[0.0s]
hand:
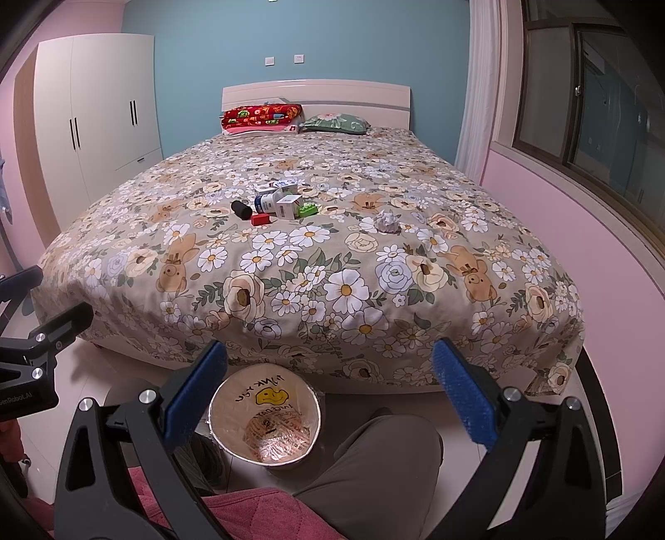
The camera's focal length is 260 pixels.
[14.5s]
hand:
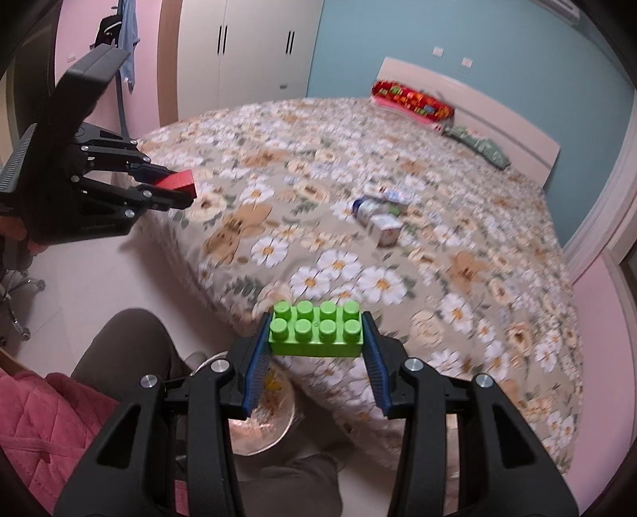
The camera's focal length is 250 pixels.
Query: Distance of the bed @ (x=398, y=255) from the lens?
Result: It's about 18.3 inches away.
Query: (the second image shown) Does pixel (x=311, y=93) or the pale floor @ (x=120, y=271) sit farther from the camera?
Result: Pixel (x=311, y=93) is the farther one.
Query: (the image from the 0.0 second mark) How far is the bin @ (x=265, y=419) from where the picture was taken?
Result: It's roughly 26.9 inches from the lens.
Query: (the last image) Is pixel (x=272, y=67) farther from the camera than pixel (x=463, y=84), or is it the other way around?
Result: I'd go with pixel (x=272, y=67).
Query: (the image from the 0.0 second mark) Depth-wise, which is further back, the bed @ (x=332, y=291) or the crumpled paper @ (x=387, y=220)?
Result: The crumpled paper lies farther out.
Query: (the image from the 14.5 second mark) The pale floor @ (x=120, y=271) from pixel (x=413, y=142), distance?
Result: roughly 64.8 inches
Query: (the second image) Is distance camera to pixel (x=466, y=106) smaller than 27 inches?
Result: no
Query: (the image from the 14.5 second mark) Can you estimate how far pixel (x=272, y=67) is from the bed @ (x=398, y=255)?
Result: They're about 98.7 inches apart.
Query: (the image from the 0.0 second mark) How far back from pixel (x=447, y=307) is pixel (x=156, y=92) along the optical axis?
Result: Pixel (x=156, y=92) is 55.4 inches farther back.
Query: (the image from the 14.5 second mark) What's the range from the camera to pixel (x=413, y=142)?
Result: I'd say 44.4 inches.
